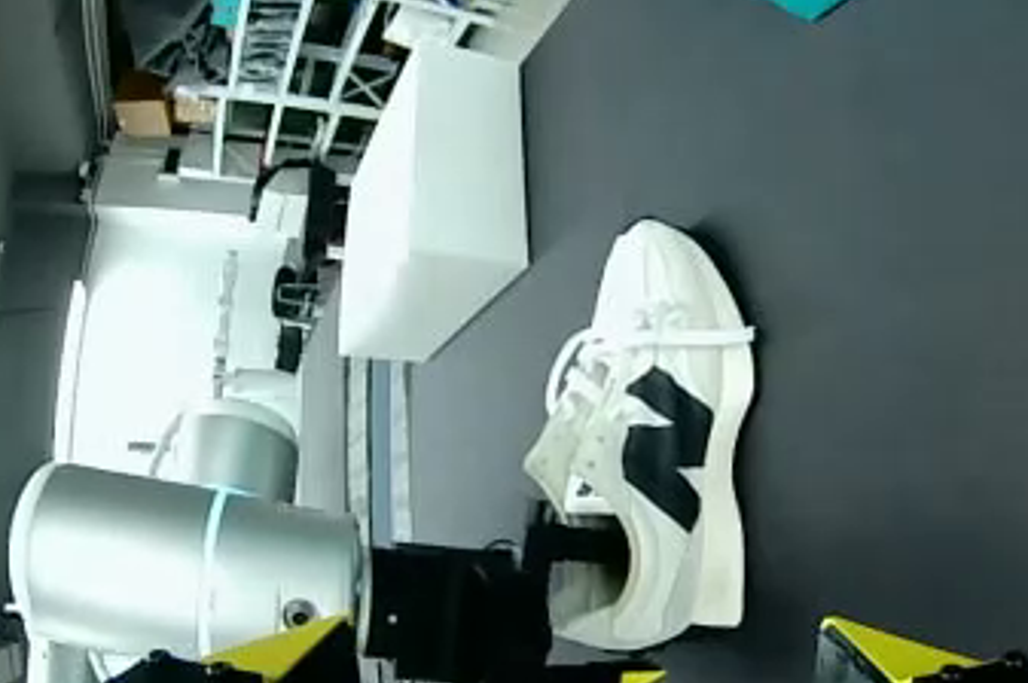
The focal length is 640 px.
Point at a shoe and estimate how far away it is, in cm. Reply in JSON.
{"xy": [648, 394], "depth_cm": 38.6}
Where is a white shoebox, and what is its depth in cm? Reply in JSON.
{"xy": [437, 227], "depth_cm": 64.1}
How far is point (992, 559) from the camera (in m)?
0.256
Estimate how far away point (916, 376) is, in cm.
30.2
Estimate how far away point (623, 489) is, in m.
0.368
